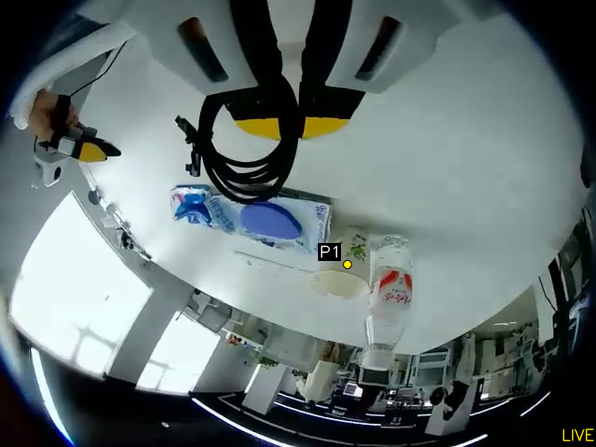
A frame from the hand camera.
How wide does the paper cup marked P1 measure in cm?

5.9 cm

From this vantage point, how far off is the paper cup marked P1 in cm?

22.4 cm

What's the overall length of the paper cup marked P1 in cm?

10.2 cm

